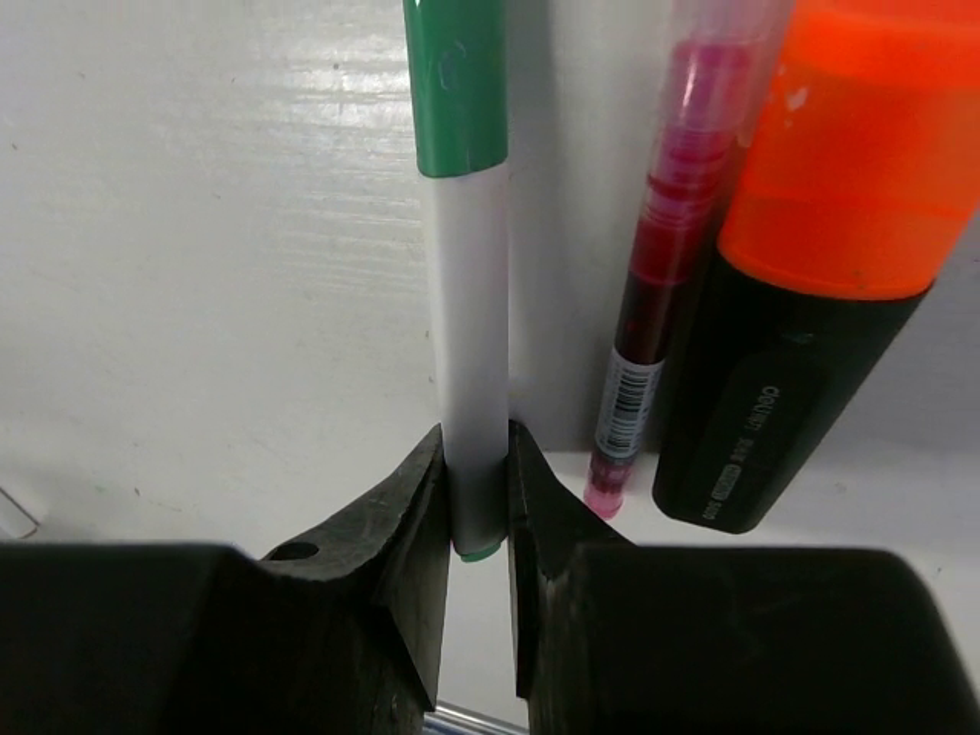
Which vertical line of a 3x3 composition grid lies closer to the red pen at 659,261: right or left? Right.
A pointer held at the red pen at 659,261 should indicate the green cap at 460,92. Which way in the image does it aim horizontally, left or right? Left.
